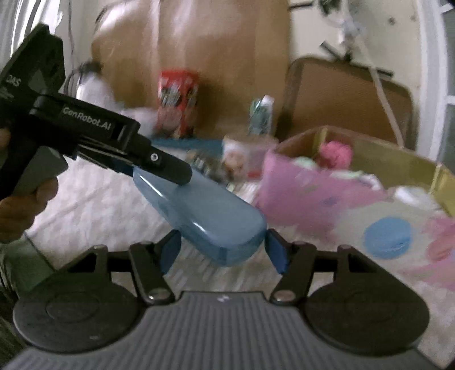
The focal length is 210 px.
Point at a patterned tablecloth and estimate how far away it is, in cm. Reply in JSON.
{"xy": [99, 211], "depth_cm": 22.4}
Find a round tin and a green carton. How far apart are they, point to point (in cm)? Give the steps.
Round tin: at (244, 154), depth ≈ 30.4 cm
Green carton: at (262, 114), depth ≈ 50.0 cm
Gap in the image plane ≈ 14.4 cm
Depth gap = 50.0 − 30.4 = 19.6 cm
Distance = √(gap in the image plane² + depth gap²) = √(14.4² + 19.6²) = 24.3 cm
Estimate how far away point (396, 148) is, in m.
0.331
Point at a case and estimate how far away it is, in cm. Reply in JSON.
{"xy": [205, 213], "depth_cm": 12.4}
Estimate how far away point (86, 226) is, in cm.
19.6
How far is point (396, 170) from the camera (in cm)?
34.3
